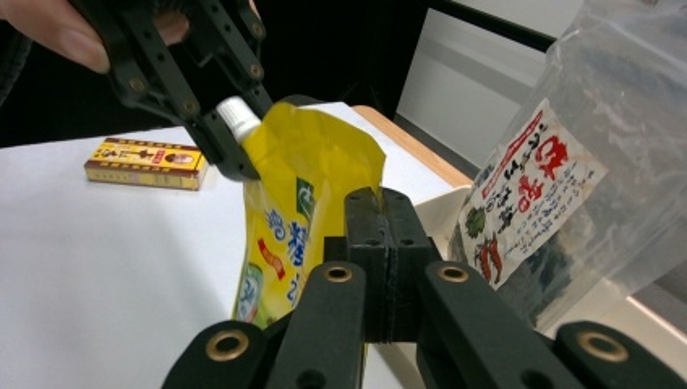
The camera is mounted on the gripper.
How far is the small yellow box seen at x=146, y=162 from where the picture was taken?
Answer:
About 40.4 cm.
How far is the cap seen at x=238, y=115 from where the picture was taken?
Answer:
About 17.5 cm.
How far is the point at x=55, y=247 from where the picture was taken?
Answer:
About 32.5 cm.
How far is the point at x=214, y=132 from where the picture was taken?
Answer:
About 16.9 cm.
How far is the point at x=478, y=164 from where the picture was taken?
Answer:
About 159.1 cm.
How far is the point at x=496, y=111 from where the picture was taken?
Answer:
About 143.7 cm.
